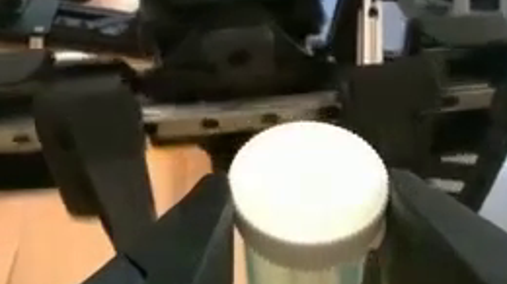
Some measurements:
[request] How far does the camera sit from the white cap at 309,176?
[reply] It's about 0.10 m away.
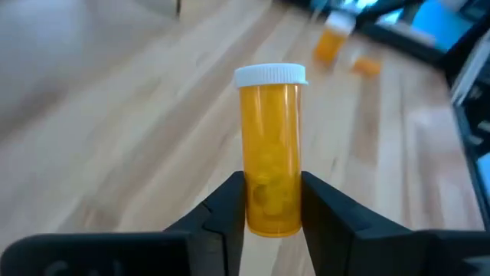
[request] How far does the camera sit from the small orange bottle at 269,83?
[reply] It's about 0.09 m away.
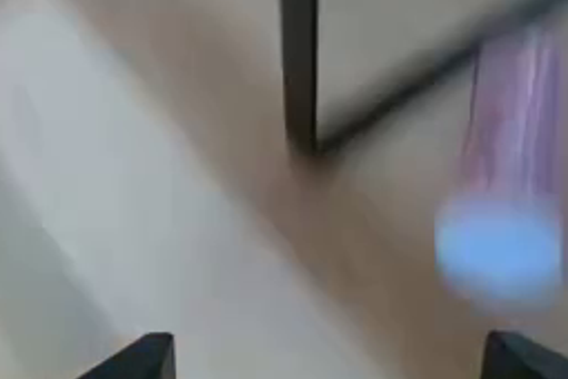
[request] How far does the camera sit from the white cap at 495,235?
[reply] It's about 0.17 m away.
